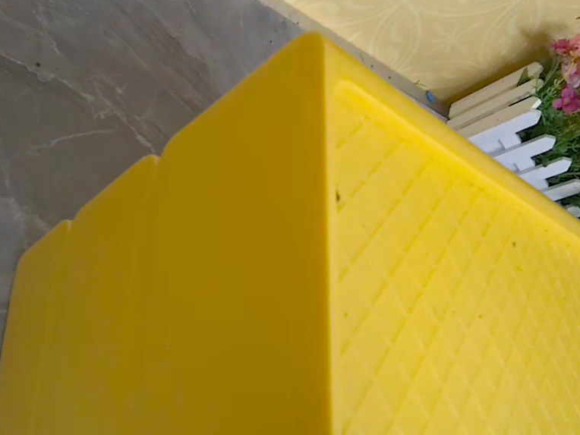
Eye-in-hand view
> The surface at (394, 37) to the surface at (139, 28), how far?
30.3 cm.
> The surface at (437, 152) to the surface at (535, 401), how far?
7.2 cm.
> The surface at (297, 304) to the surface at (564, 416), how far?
10.7 cm.
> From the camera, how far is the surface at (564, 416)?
15.0 cm.
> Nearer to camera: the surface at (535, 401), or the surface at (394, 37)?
The surface at (535, 401).
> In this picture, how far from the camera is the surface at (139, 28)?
35.7 cm.
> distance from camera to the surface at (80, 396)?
16.0 cm.
